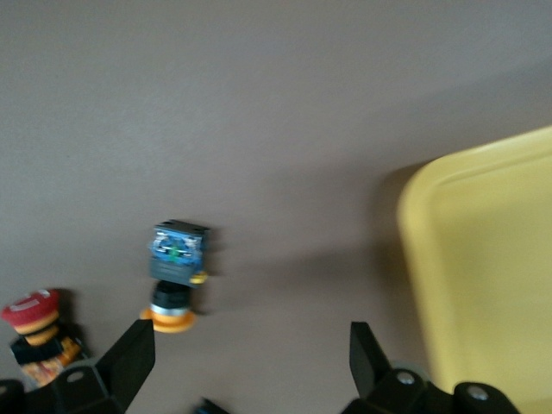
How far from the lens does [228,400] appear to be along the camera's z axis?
0.29 m

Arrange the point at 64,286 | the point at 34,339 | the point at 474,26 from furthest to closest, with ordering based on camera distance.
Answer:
the point at 64,286 > the point at 34,339 > the point at 474,26

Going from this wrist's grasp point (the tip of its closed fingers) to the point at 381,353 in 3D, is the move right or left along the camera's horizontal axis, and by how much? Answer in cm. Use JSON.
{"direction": "right", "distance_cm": 4.8}

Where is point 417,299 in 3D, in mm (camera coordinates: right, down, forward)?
(109, 72, 260)

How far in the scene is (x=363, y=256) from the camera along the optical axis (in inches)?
10.15

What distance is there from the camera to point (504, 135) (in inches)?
9.27

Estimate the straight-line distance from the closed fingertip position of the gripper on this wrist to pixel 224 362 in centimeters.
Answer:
14.4

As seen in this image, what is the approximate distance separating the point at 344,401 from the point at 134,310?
0.19m

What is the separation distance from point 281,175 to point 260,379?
176 millimetres

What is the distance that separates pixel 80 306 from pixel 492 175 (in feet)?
1.13

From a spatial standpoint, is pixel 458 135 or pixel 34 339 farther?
pixel 34 339

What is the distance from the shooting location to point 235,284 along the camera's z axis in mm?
270

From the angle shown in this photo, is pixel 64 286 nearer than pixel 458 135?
No

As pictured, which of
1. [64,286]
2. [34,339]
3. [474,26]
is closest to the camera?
[474,26]

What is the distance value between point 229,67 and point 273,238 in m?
0.13

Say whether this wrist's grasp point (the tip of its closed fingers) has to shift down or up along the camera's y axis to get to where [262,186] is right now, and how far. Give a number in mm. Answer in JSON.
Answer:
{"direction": "up", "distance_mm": 76}

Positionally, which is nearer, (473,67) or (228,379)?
(473,67)

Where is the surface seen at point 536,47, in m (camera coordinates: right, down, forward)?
(0.174, -0.108, 0.224)

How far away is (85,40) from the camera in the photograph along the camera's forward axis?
0.24 meters

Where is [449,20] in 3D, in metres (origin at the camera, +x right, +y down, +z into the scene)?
(0.117, -0.128, 0.224)

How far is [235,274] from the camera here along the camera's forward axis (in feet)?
0.88

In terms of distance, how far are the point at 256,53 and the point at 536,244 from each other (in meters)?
0.25

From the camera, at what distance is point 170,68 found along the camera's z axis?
24.3cm

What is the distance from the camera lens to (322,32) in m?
0.23

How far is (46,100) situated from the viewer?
0.25 metres

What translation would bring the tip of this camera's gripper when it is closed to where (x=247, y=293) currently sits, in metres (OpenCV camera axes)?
(-0.014, 0.010, 0.107)

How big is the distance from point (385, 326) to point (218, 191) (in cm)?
17.0
